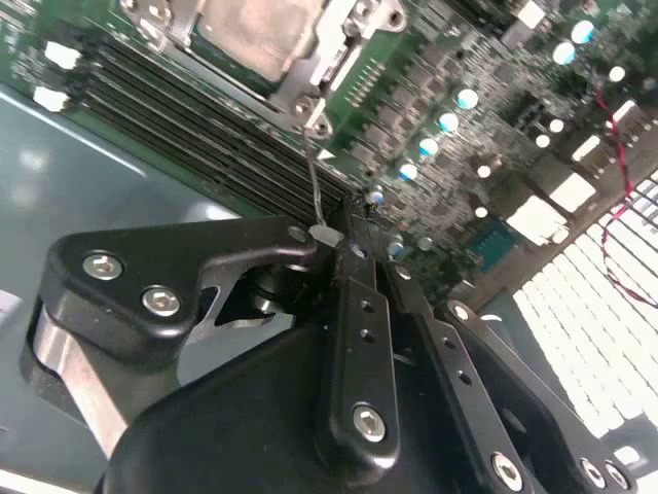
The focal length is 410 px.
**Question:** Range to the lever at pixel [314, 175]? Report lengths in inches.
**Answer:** 7.9 in

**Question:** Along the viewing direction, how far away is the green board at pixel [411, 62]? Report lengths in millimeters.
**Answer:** 175 mm

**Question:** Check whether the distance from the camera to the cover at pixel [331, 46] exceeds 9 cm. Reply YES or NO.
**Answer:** YES

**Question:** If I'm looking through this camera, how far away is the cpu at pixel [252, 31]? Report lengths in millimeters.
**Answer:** 164 mm

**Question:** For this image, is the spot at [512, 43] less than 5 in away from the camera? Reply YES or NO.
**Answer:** NO

